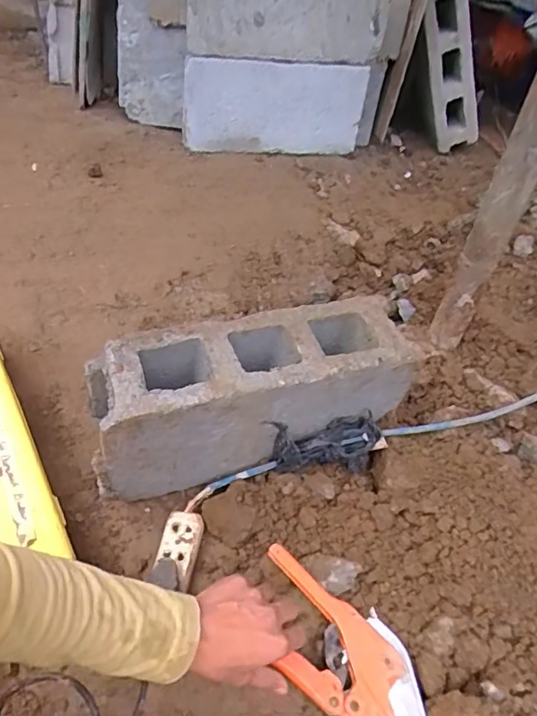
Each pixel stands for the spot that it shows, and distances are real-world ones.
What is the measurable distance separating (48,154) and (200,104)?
34.3 centimetres

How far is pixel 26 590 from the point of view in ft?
1.24

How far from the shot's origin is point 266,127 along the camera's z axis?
4.110 feet

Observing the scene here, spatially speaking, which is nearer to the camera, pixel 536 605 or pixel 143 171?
pixel 536 605

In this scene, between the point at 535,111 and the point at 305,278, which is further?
the point at 305,278

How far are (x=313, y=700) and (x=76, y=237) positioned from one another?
80.9cm

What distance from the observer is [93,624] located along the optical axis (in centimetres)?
41.8

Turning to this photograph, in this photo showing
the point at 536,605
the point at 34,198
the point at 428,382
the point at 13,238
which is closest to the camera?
the point at 536,605

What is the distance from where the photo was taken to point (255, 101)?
1203 mm

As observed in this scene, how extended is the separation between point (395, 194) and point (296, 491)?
816mm

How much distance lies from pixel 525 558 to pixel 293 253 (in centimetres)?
65.3

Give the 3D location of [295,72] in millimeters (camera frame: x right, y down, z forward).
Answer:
(56, -602, 1166)

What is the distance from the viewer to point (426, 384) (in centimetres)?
80.4

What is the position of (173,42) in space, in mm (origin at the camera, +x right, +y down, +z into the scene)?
(-216, -714, 1234)

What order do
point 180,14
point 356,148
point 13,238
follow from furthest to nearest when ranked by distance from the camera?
point 356,148, point 180,14, point 13,238

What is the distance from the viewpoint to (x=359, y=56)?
3.862 feet

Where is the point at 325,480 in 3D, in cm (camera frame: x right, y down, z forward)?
(7.2, 15.7, 72.6)

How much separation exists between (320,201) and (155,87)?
50.0 centimetres

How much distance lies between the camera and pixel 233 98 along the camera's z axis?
3.901 ft

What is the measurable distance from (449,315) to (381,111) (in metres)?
0.77

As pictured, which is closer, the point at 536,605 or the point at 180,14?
the point at 536,605

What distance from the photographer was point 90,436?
0.75 metres

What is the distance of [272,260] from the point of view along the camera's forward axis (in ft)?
3.46
